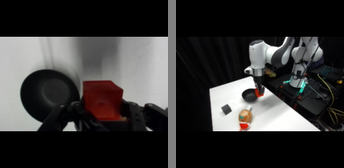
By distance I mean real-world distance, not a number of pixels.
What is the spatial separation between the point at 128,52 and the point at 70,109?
25.5 centimetres

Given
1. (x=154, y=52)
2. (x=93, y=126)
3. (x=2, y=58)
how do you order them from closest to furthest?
(x=93, y=126)
(x=154, y=52)
(x=2, y=58)

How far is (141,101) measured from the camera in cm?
31.3

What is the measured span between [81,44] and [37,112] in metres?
0.258

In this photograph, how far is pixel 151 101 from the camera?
311 millimetres

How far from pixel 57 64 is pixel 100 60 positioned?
13.7 cm

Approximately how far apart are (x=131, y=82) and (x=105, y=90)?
8.47 inches

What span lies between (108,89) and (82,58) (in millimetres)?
187

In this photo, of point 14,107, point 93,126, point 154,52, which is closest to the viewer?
point 93,126

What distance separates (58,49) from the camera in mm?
281

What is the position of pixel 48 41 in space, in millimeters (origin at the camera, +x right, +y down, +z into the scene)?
(-109, -133, 276)

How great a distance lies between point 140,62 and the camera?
0.278 m

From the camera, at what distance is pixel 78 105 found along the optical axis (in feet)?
0.375

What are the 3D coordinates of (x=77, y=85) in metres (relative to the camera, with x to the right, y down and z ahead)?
(-0.023, 0.003, 0.310)

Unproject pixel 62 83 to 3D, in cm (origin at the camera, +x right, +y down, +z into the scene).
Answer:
(-7.4, -0.5, 30.9)

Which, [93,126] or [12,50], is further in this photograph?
[12,50]

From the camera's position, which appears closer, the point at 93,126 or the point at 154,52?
the point at 93,126

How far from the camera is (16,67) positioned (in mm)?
302

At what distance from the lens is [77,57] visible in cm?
28.4

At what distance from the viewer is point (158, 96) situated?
30.5 cm

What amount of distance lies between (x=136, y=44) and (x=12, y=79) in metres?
0.416

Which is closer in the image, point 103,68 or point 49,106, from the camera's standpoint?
point 103,68

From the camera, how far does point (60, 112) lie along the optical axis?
0.099m
